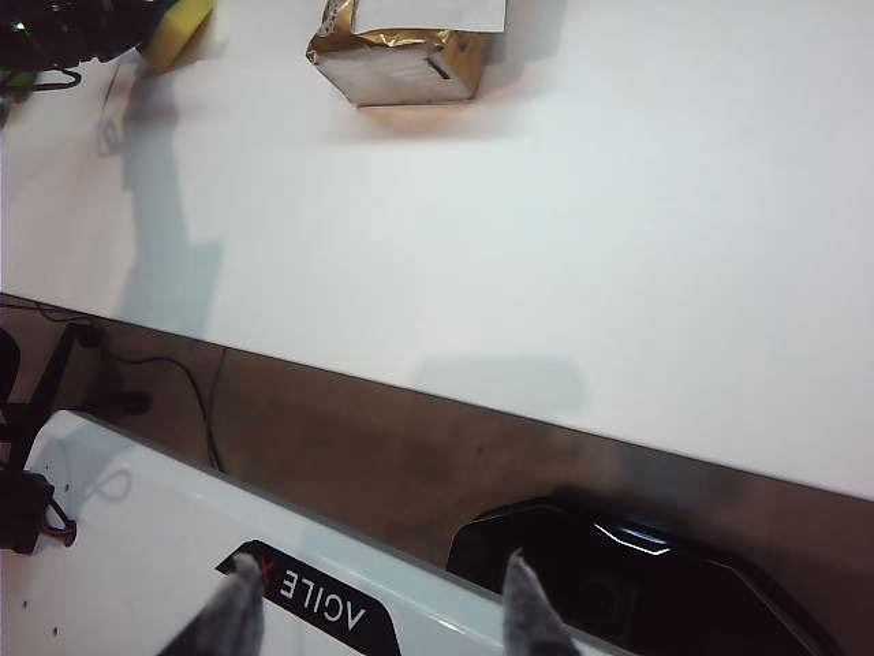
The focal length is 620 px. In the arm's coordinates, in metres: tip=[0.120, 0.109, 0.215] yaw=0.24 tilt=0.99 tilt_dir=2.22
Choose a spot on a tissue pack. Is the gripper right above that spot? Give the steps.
Tissue pack: pixel (404, 55)
Spot straight below the gripper: (804, 548)
Gap right in the image ≈ -0.108 m
Gap up in the image ≈ 0.256 m
Image right, in the arm's axes = (cos(yaw), sin(yaw)) = (cos(0.24), sin(0.24)) = (0.971, 0.238)
Image up, in the arm's axes = (-sin(yaw), cos(yaw)) = (-0.238, 0.971)
Move = gap right × image right + gap up × image up = -0.108 × (0.971, 0.238) + 0.256 × (-0.238, 0.971) = (-0.166, 0.223) m
New position = tip + move = (0.120, 0.109) + (-0.166, 0.223) = (-0.046, 0.332) m
Distance to move = √((-0.166)² + 0.223²) = 0.278 m
Lined up (within 0.02 m)? 0.278 ≥ 0.02, so no
